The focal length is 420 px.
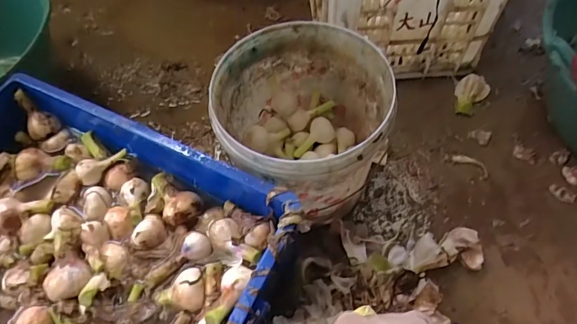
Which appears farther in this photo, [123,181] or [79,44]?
[79,44]

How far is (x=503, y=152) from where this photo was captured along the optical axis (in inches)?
31.22

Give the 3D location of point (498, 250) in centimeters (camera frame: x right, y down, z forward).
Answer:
(34.7, 14.6, 68.8)

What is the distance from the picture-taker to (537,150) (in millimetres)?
784

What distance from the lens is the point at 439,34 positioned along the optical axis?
79.8 centimetres

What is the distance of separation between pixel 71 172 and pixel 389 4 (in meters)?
0.59

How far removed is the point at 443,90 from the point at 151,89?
24.94 inches

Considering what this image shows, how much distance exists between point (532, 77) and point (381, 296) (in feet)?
2.04

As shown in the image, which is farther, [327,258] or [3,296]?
[327,258]

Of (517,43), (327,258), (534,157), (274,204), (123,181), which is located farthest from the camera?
(517,43)

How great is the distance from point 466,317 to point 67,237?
59.6 centimetres

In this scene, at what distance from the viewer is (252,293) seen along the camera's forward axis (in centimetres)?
45.0

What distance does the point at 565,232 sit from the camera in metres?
0.69

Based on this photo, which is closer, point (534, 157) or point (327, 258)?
point (327, 258)

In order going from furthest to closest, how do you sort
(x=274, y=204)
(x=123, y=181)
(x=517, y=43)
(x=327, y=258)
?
1. (x=517, y=43)
2. (x=327, y=258)
3. (x=123, y=181)
4. (x=274, y=204)

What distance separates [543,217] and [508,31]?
48.2cm

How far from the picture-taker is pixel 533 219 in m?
0.71

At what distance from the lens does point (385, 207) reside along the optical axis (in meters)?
0.73

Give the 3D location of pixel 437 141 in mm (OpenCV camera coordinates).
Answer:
(291, -39, 811)

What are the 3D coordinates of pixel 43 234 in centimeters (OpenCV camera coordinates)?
(-34.2, 10.1, 58.0)

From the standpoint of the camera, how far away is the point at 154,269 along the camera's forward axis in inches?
21.18

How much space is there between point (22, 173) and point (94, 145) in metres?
0.11

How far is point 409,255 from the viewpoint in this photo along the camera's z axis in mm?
686
